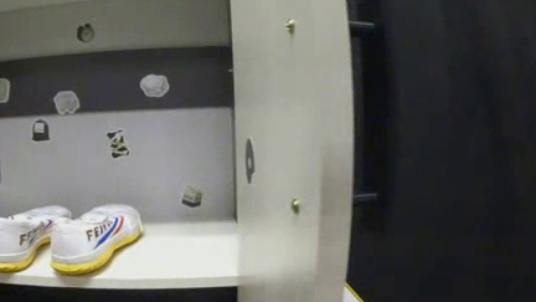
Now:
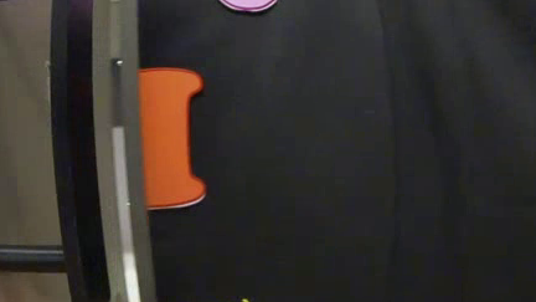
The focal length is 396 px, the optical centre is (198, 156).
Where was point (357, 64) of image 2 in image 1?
[424, 60]
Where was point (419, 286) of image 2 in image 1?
[470, 269]
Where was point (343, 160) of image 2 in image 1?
[409, 149]
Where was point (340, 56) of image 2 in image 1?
[409, 53]
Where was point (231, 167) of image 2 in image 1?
hidden
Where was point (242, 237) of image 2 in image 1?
hidden
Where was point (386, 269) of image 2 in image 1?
[442, 251]
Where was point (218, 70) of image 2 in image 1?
hidden
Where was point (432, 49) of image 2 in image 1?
[490, 48]
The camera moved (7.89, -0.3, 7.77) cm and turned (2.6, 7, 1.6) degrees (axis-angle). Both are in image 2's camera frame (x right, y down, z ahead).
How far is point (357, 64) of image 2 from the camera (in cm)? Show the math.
Same point in image 1: (424, 60)
Lens distortion: too large to triangulate
Estimated depth ≈ 83.1 cm
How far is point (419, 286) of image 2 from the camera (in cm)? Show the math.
Same point in image 1: (470, 269)
Lens distortion: too large to triangulate
Estimated depth ≈ 84.0 cm
